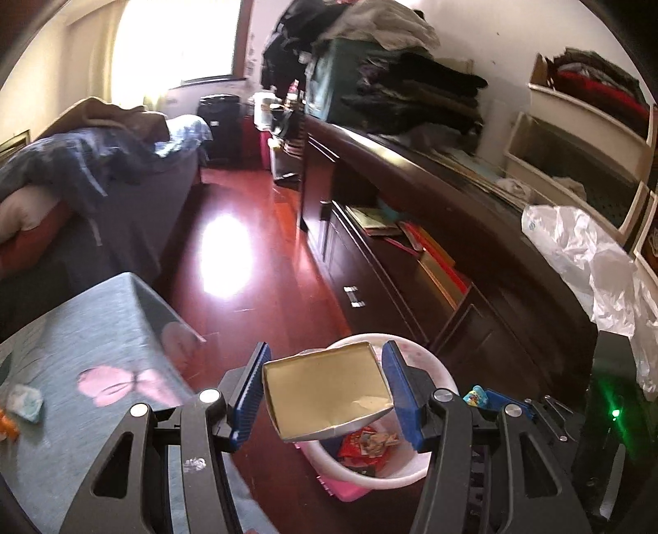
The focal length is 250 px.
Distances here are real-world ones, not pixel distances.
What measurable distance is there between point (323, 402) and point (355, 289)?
0.675 meters

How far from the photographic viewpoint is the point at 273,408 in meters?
0.093

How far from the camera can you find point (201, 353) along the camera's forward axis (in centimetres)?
75.6

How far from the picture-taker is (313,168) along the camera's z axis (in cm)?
101.6

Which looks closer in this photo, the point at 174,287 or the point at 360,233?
the point at 360,233

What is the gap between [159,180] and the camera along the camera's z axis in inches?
31.33

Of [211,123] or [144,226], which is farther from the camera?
[211,123]

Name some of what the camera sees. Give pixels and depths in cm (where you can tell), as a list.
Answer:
- gold-lined carton [325, 394]: 9.9 cm
- bench [74, 353]

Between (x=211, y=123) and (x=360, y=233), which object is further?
(x=211, y=123)

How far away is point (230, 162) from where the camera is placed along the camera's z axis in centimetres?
227.8

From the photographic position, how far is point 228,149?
7.135 feet

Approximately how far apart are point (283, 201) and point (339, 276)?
1.010m

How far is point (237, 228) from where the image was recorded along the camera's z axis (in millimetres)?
1356

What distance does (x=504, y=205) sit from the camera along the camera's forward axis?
1.027 ft

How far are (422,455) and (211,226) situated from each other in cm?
145.5

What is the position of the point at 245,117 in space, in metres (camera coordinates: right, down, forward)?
(-0.807, -1.663, 2.054)

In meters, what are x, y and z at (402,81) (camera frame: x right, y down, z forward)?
(0.167, -0.435, 0.400)

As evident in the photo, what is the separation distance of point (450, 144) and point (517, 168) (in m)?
0.209
